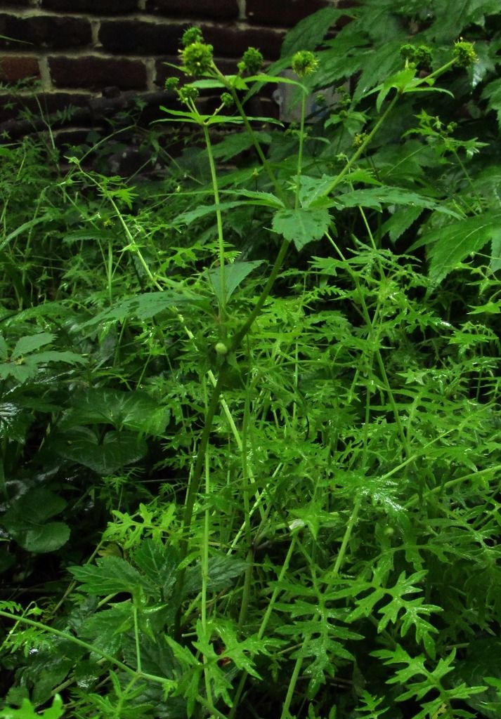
Input: How long does the red brick located at <97, 72> measure from end to end in cm? Round it.
Output: 23cm
Input: How much does the serrated leaf located at <140, 306> measure along its longest side in cm? Round it.
Output: 11cm
Input: Identify the one closer to the camera: the thin stalk located at <204, 581> or the red brick located at <97, 72>.
Output: The thin stalk
Input: distance from camera to the vertical plant stalk located at <209, 429> in cm? Round it.
Output: 99cm
